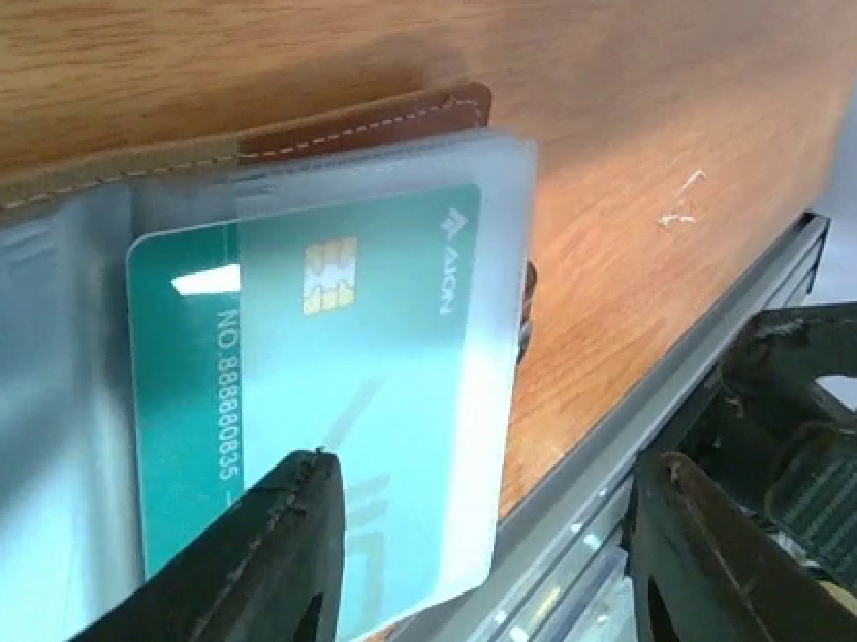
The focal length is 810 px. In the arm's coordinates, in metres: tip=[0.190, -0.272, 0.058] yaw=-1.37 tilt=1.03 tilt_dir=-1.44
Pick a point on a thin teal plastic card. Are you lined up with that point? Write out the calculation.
Thin teal plastic card: pixel (308, 329)
Spot straight below the gripper: (269, 388)
Gap right in the picture ≈ 0.007 m
Gap up in the picture ≈ 0.006 m
Picture right, in the arm's axes = (cos(yaw), sin(yaw)) = (cos(-1.37), sin(-1.37)) = (0.199, -0.980)
Picture up, in the arm's axes = (-sin(yaw), cos(yaw)) = (0.980, 0.199)
Move = gap right × picture right + gap up × picture up = 0.007 × (0.199, -0.980) + 0.006 × (0.980, 0.199) = (0.007, -0.006) m
Goal = tip + move = (0.190, -0.272) + (0.007, -0.006) = (0.197, -0.278) m
Distance to move = √(0.007² + (-0.006)²) = 0.009 m
Lined up (within 0.02 m)? 0.009 < 0.02, so yes
